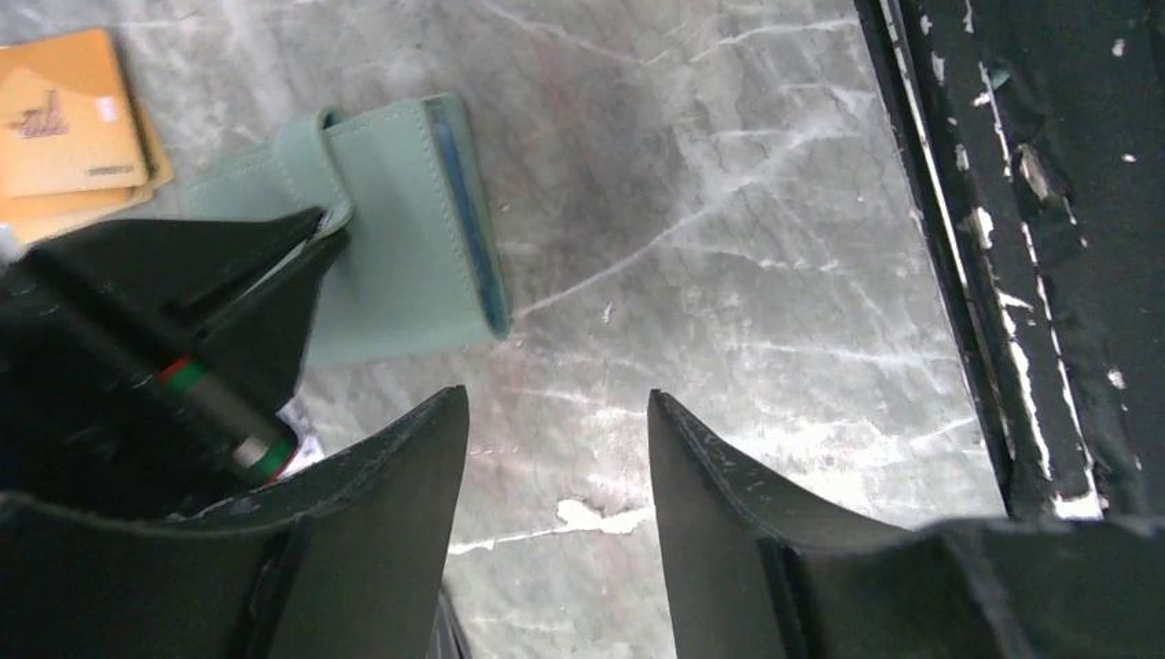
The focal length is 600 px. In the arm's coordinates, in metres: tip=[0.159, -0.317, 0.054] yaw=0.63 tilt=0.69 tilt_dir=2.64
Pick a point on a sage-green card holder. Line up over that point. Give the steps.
Sage-green card holder: pixel (378, 165)
Where the gripper would land: (608, 352)
Error right in the image ≈ -0.068 m
Error up in the image ≈ 0.057 m
Image right, in the arm's axes = (cos(yaw), sin(yaw)) = (cos(0.63), sin(0.63)) = (0.808, 0.589)
Image up, in the arm's axes = (-sin(yaw), cos(yaw)) = (-0.589, 0.808)
Move = error right × image right + error up × image up = -0.068 × (0.808, 0.589) + 0.057 × (-0.589, 0.808) = (-0.089, 0.006) m
Goal = tip + move = (0.159, -0.317) + (-0.089, 0.006) = (0.070, -0.311) m
Distance to move = √((-0.089)² + 0.006²) = 0.089 m
Lined up already (within 0.02 m)? 0.089 ≥ 0.02, so no
